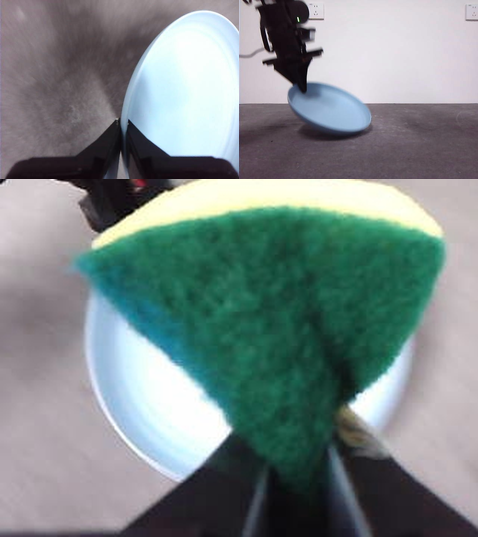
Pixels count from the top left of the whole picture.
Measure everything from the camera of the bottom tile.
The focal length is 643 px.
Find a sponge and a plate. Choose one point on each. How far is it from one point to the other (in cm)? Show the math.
Sponge: at (274, 305), depth ~ 9.5 cm
Plate: at (151, 390), depth ~ 45.4 cm
Gap across the image ~ 12.2 cm
Depth gap = 45.4 - 9.5 = 35.9 cm
Total distance = sqrt(gap across the image**2 + depth gap**2) = sqrt(12.2**2 + 35.9**2) = 37.9 cm
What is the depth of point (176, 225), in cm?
9.1
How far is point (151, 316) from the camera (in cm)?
9.7
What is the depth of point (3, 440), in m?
0.455
